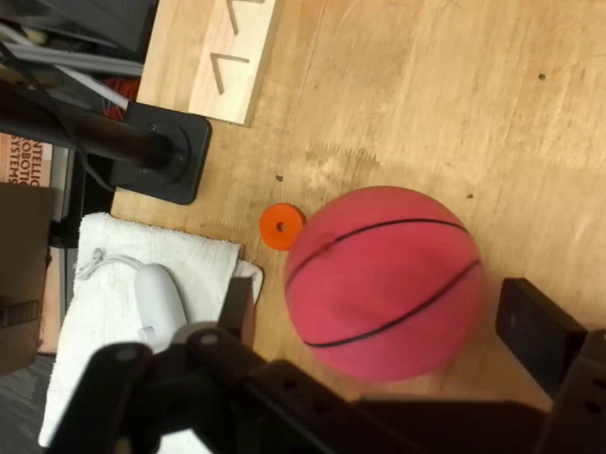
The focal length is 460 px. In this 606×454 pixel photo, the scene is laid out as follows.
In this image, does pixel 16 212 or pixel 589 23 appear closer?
pixel 589 23

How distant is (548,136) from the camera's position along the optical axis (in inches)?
12.71

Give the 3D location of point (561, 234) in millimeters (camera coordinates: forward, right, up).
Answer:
(320, 176, -5)

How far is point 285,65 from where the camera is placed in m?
0.376

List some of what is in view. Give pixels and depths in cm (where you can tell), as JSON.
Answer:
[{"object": "white towel", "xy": [99, 314], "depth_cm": 40.0}, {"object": "ball", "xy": [383, 284]}, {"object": "orange disc", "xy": [273, 233], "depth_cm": 35.9}]

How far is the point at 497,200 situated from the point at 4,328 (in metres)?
0.772

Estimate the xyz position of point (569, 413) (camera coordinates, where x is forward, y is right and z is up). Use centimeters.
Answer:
(8.4, 4.8, -3.3)

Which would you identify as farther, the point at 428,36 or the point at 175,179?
the point at 175,179

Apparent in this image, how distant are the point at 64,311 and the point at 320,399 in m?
0.873

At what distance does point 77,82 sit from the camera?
1.423 m

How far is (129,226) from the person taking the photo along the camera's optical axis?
0.400 metres

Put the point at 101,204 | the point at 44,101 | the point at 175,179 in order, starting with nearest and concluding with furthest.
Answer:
1. the point at 44,101
2. the point at 175,179
3. the point at 101,204

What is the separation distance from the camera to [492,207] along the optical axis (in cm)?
33.2

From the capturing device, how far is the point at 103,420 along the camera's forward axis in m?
0.085

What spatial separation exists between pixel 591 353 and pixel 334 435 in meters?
0.072

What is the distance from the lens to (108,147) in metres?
0.318

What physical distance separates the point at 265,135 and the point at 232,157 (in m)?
0.034

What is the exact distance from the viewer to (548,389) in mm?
135
